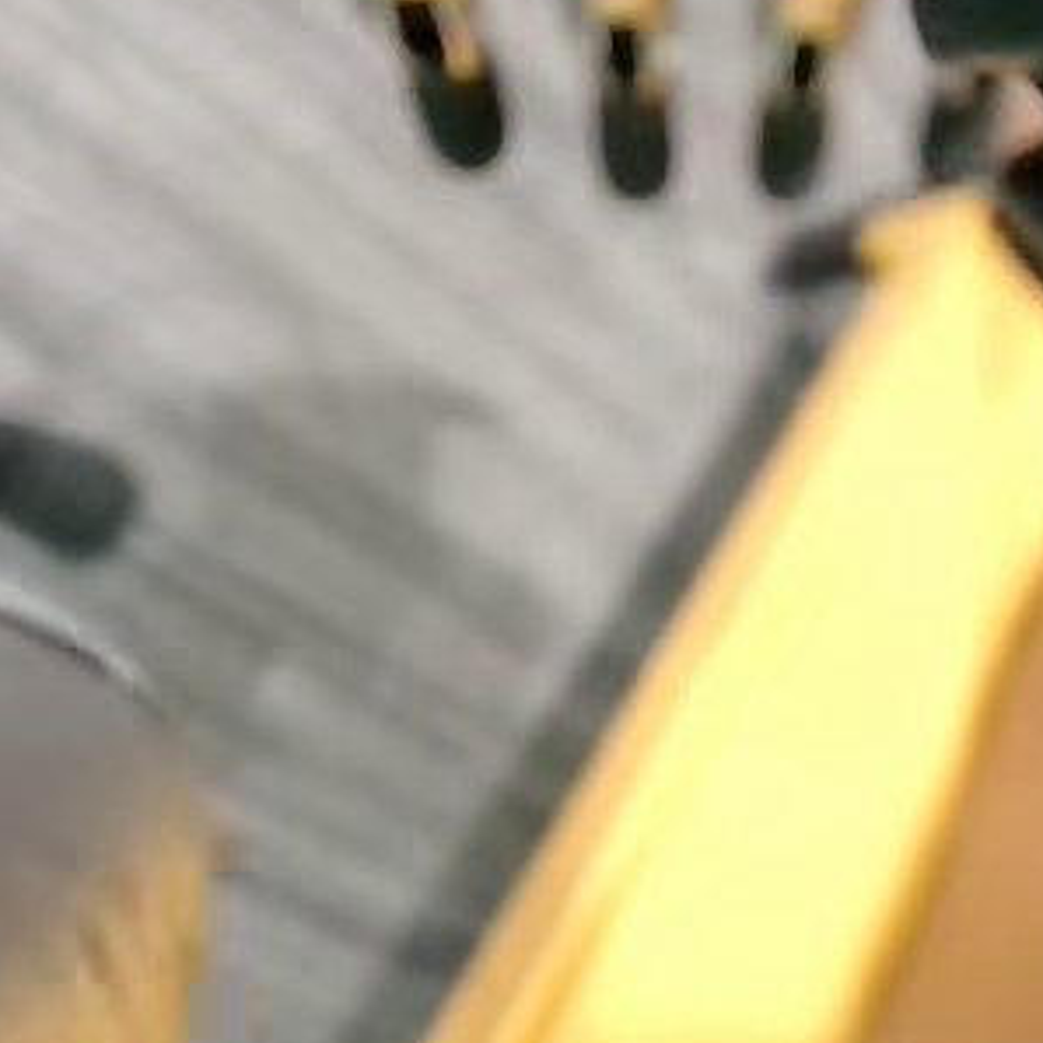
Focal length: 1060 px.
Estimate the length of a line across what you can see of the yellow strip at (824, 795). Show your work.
True span ~ 15.9 cm
Opposite edges: (639, 693), (933, 856)
Apparent span = sqrt((933 - 639)**2 + (856 - 693)**2) = 336 px
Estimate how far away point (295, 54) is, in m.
0.547
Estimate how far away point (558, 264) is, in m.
0.615
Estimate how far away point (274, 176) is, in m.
0.538
